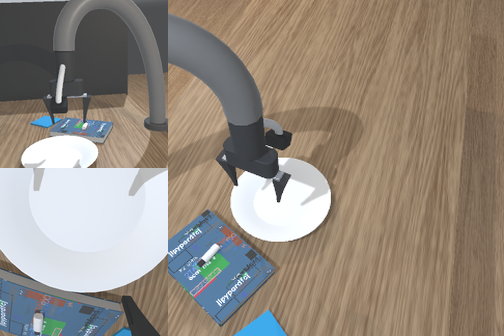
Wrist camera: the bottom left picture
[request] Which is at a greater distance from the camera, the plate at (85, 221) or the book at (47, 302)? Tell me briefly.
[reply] I think the book.
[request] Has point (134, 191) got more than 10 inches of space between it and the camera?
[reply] no
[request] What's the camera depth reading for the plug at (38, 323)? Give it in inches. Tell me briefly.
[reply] Roughly 7.3 inches.
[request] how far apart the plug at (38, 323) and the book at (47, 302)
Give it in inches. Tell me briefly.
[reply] approx 1.5 inches
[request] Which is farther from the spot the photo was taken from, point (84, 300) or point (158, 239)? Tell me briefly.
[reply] Looks like point (84, 300).
